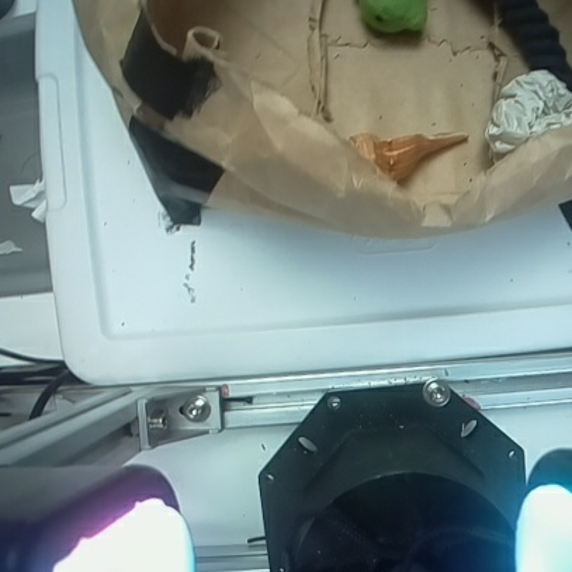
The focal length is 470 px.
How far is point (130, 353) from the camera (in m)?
0.29
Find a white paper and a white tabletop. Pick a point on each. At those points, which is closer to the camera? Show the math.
White paper: pixel (533, 108), depth ≈ 23.5 cm
White tabletop: pixel (388, 288), depth ≈ 28.4 cm
Compare the depths: 23.5 < 28.4
Closer to the camera: white paper
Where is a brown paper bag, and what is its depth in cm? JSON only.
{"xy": [330, 186], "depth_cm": 15.9}
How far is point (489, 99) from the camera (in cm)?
26.8
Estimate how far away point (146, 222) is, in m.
0.29
